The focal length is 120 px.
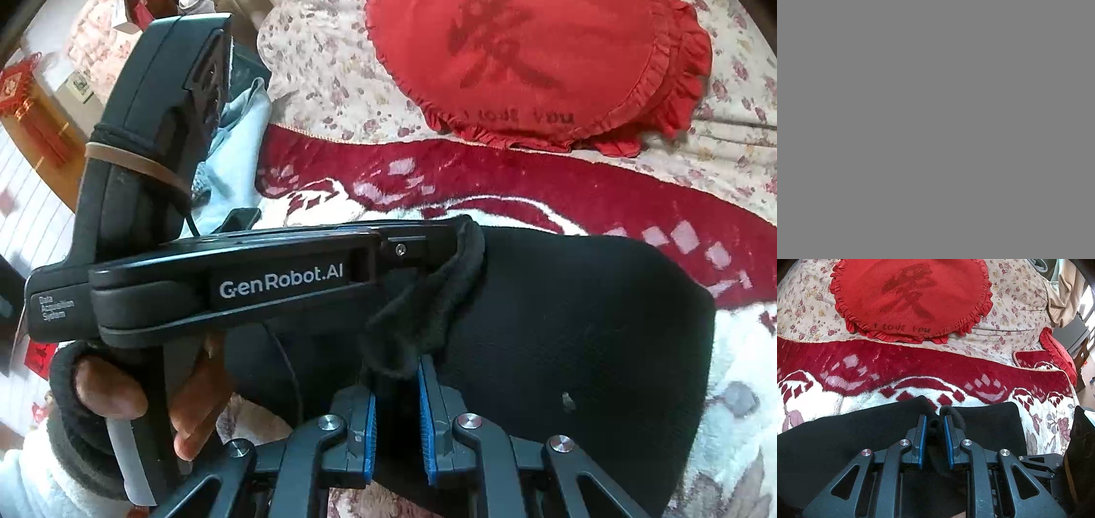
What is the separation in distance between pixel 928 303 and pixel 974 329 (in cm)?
22.4

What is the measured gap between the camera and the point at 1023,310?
1.380 feet

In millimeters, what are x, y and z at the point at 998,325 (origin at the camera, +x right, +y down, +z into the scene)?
(247, -246, 398)

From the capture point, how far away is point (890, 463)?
0.058 metres

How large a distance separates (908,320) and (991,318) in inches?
12.65

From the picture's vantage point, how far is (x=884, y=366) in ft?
0.631

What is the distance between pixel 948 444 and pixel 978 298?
0.327 metres

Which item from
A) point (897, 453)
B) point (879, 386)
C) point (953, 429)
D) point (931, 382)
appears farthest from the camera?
point (931, 382)

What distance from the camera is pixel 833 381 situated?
0.450 feet

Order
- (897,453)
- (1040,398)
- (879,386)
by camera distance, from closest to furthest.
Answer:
(897,453), (879,386), (1040,398)

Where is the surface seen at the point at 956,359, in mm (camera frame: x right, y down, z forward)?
(45, -66, 270)

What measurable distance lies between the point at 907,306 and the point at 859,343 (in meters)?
0.124

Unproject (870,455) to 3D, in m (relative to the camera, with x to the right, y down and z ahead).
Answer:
(-0.041, 0.042, 0.063)

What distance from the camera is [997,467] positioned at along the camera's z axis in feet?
0.202

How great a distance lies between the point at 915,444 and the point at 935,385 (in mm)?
134

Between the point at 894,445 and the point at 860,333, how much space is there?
0.325 metres

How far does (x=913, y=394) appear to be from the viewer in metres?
0.180

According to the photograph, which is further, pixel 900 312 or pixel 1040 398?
pixel 1040 398

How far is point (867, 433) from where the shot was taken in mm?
115

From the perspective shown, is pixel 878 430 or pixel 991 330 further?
pixel 991 330

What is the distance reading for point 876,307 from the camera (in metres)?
0.197

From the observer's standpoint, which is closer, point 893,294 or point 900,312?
point 893,294

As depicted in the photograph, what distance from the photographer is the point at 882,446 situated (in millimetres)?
114
